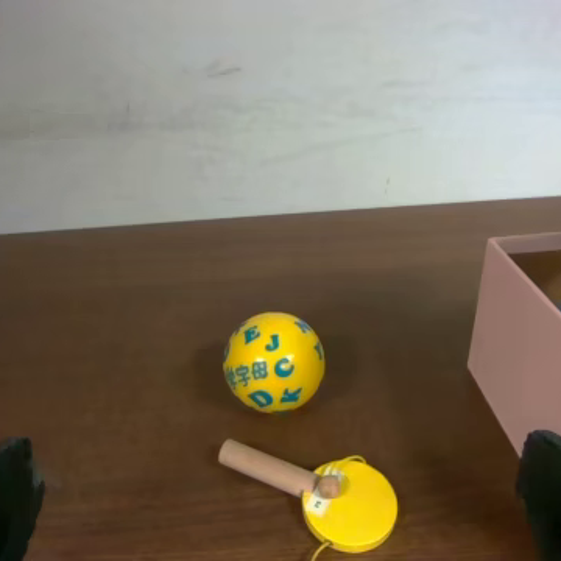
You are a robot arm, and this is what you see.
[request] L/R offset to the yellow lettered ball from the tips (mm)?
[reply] left by 7
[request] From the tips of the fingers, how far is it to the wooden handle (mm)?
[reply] 204
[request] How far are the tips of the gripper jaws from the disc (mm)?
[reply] 186
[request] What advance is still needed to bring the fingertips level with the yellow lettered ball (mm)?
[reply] 196
